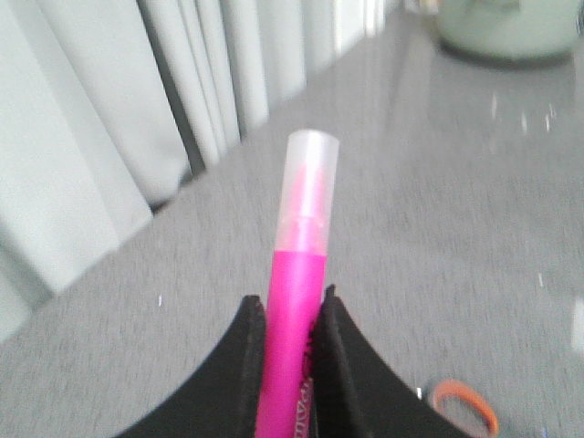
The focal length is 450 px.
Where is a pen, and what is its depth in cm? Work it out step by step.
Location: (298, 260)
Edge pixels: (270, 282), (322, 287)
Apparent size = √((322 - 270)² + (287 - 282)²) = 52 px
True size ≈ 1.3 cm
Distance = focal length × true size / apparent size = 450 × 1.3 / 52 = 11.2 cm
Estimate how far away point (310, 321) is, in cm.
10.6
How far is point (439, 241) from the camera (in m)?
0.447
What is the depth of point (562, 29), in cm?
67.8
